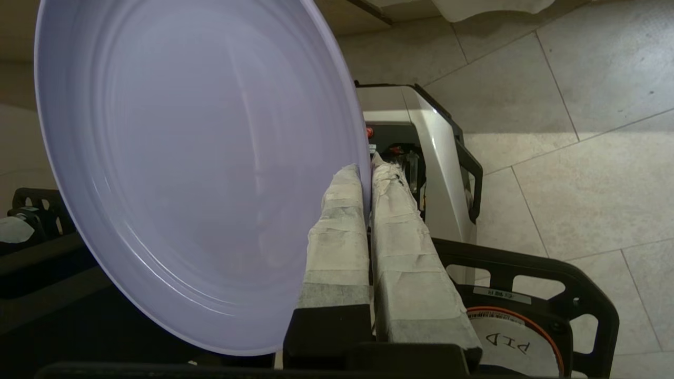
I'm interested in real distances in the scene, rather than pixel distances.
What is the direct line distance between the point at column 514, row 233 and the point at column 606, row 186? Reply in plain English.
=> Taking depth into account, the point at column 514, row 233 and the point at column 606, row 186 are 0.268 meters apart.
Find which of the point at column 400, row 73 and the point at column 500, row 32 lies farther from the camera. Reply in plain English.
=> Of the point at column 400, row 73 and the point at column 500, row 32, the one with the larger depth is the point at column 400, row 73.
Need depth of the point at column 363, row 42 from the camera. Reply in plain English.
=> Looking through the camera, the point at column 363, row 42 is about 1.089 meters away.
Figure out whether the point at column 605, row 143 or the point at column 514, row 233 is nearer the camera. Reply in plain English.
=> Of the point at column 514, row 233 and the point at column 605, row 143, the shallower in depth is the point at column 605, row 143.
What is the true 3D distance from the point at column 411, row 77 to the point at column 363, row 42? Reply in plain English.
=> The real-world distance between the point at column 411, row 77 and the point at column 363, row 42 is approximately 0.198 meters.
